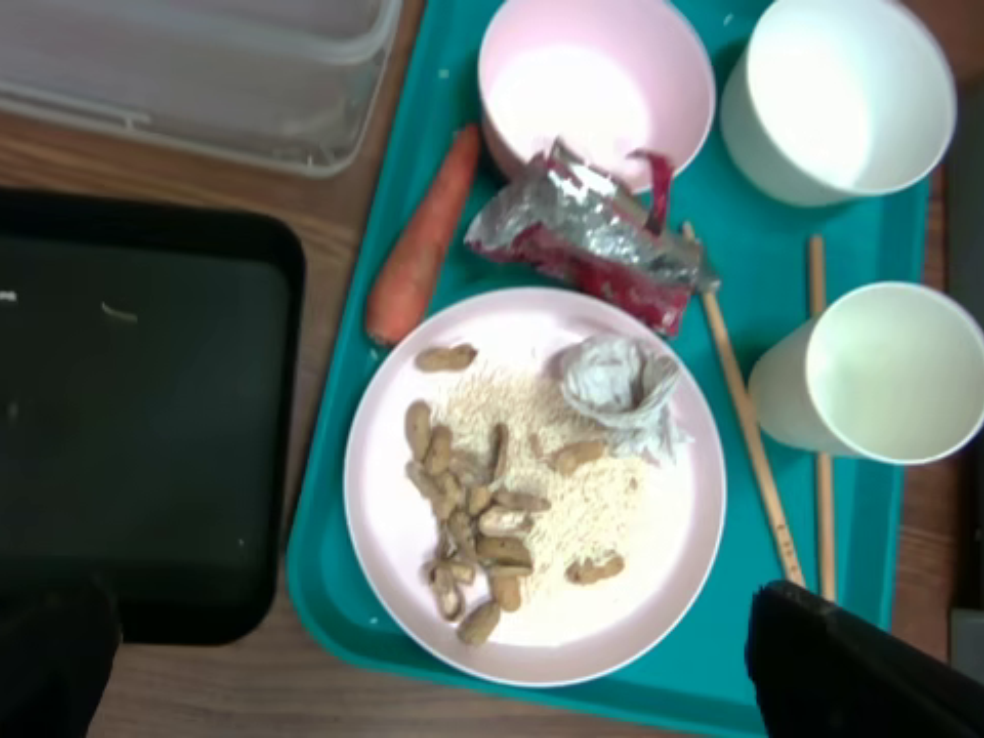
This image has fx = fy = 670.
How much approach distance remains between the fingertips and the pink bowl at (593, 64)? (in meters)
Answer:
about 0.322 m
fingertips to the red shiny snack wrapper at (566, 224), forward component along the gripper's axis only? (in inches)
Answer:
about 8.9 in
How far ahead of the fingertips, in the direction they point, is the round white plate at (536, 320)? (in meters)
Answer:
about 0.242 m
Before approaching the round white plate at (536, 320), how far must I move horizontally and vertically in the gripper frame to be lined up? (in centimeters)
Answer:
right: 5.1 cm / down: 5.3 cm
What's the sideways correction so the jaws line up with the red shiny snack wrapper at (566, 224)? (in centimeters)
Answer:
right: 5.9 cm
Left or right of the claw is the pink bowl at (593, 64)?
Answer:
right
